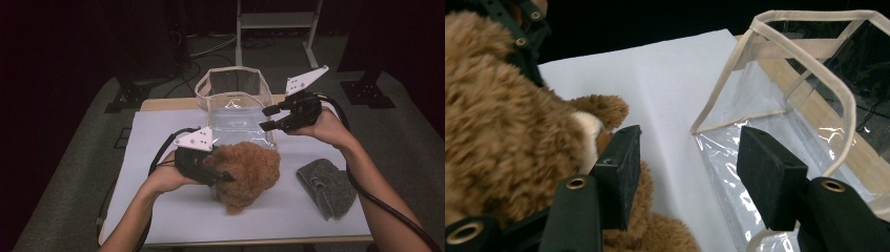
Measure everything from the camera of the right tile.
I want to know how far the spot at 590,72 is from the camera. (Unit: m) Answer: 0.494 m.
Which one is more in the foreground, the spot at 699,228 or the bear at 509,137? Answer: The bear at 509,137.
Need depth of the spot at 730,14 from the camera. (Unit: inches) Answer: 50.0 in.
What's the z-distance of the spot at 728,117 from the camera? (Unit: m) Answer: 0.418 m.
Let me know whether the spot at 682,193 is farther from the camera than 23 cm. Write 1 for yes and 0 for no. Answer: 1
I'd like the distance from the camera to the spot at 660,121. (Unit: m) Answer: 0.411 m.
